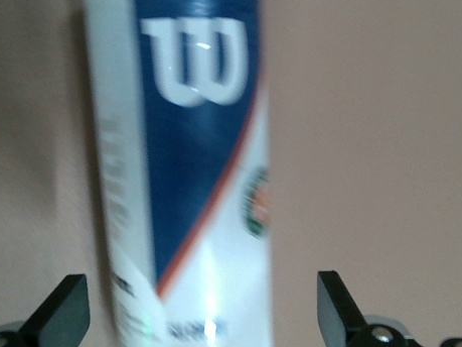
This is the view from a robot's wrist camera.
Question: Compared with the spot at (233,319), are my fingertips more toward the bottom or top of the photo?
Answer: top

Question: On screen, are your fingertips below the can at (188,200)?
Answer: yes

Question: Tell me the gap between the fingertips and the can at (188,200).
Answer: 0.039 metres

